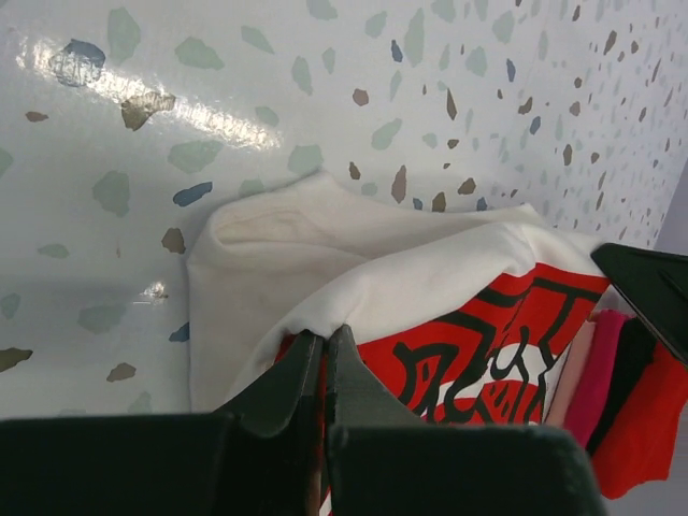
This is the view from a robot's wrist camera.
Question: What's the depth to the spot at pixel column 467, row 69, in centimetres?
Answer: approx. 24.6 centimetres

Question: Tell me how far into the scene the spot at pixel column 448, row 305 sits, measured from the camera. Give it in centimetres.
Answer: approx. 18.0 centimetres

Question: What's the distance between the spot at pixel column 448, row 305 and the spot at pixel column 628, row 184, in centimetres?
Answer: approx. 43.4 centimetres

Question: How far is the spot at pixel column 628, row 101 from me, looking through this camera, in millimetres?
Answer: approx. 420 millimetres

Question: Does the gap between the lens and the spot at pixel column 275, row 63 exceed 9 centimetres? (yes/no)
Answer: yes

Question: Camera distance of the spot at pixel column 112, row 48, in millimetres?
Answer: approx. 133 millimetres

